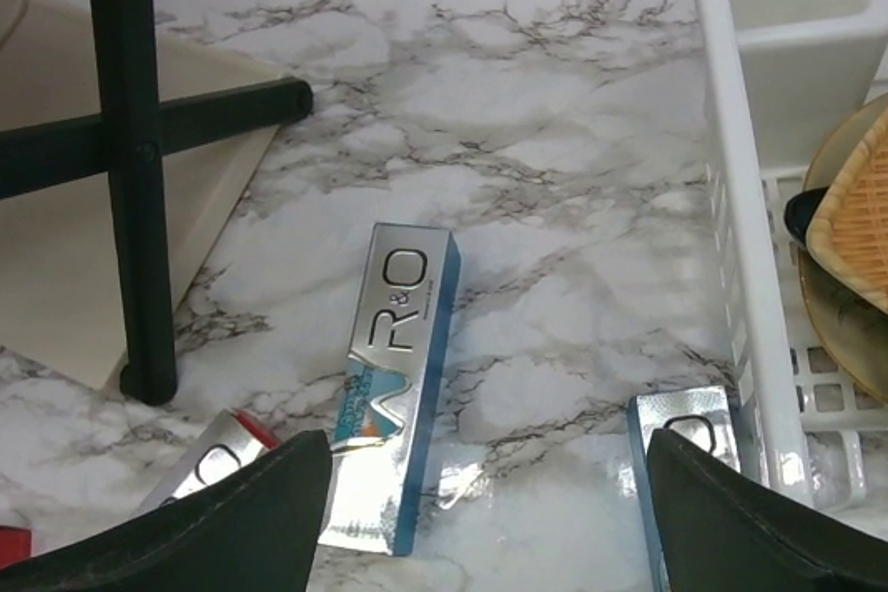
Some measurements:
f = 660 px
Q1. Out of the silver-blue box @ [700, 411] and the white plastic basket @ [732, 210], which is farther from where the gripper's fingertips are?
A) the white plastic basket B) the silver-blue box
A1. B

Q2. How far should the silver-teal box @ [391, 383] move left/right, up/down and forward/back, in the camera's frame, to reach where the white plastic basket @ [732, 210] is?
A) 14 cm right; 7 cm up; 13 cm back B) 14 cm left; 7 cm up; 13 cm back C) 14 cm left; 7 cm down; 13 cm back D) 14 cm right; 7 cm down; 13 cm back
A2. A

